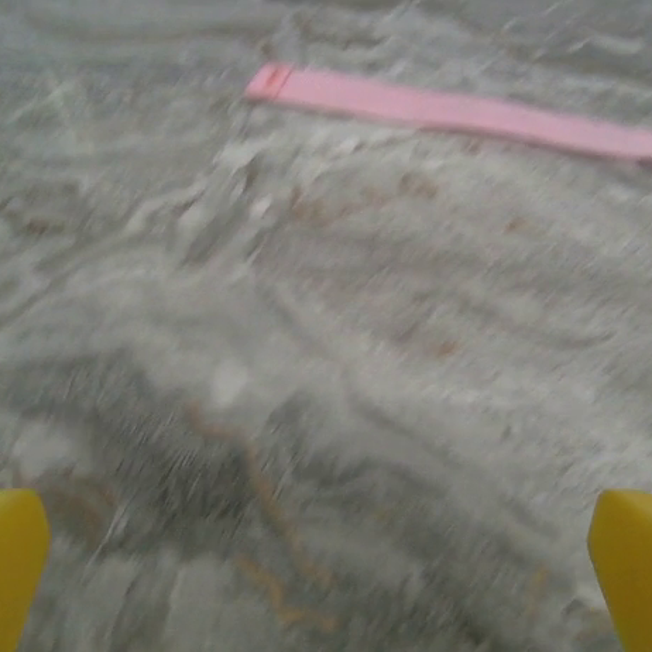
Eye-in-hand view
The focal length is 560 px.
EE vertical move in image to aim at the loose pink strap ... up
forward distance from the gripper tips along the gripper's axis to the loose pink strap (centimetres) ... 19
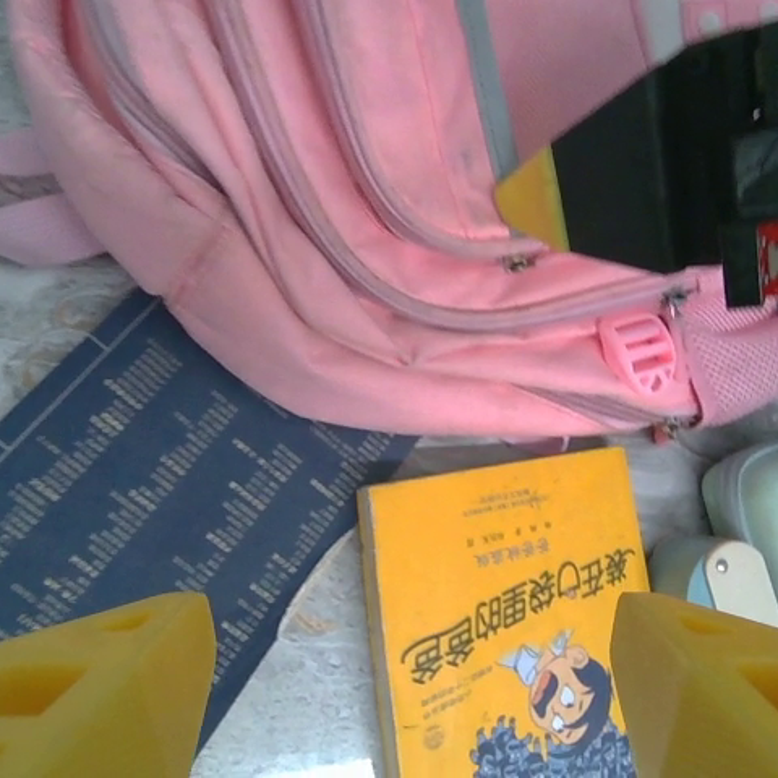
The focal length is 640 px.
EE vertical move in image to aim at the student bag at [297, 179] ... up
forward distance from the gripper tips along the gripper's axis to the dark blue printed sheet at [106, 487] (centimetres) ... 13
